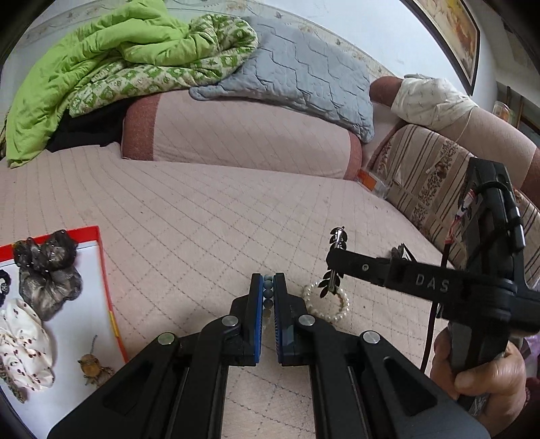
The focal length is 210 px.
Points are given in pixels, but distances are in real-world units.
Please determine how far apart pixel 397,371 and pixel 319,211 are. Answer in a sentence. A string stretched from pixel 397,371 to pixel 319,211 would measure 15.8 in.
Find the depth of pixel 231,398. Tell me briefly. In camera coordinates, pixel 231,398 has a depth of 4.9 in.
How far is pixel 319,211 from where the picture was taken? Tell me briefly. Pixel 319,211 is at a depth of 17.0 in.
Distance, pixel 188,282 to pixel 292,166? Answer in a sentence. The actual distance between pixel 188,282 and pixel 292,166 is close to 19.1 in.
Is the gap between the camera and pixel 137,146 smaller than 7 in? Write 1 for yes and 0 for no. 0
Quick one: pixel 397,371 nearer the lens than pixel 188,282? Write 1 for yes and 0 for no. 1
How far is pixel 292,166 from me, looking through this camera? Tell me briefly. Pixel 292,166 lies at roughly 23.7 in from the camera.
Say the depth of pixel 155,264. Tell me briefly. In camera coordinates, pixel 155,264 has a depth of 8.4 in.
